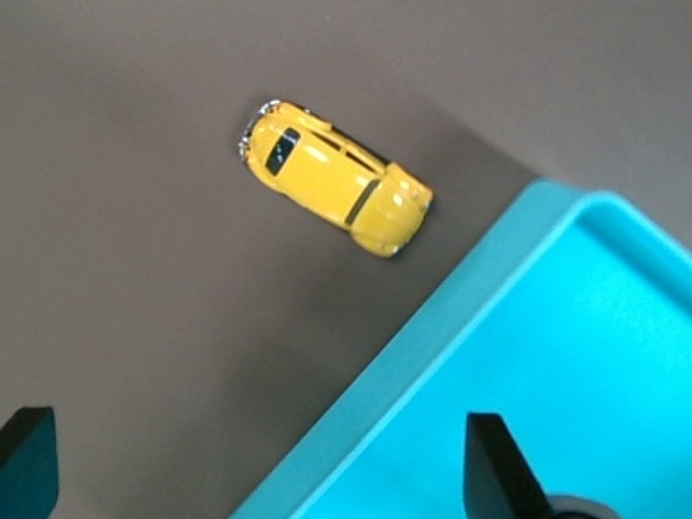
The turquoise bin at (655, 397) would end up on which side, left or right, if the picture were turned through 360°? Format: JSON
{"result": "right"}

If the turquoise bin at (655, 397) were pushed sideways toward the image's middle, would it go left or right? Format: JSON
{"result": "left"}

